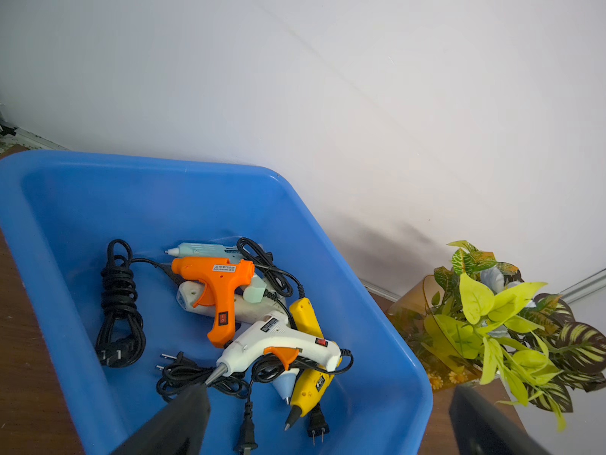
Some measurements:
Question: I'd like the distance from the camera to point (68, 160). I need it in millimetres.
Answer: The depth is 247 mm.

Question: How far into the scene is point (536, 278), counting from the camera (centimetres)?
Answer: Around 60.4 cm.

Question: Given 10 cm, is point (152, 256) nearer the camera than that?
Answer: no

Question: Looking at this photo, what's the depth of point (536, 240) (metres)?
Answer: It's about 0.520 m away.

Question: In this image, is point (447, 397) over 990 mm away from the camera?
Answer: no

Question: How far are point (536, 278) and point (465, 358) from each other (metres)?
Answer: Around 0.484 m.

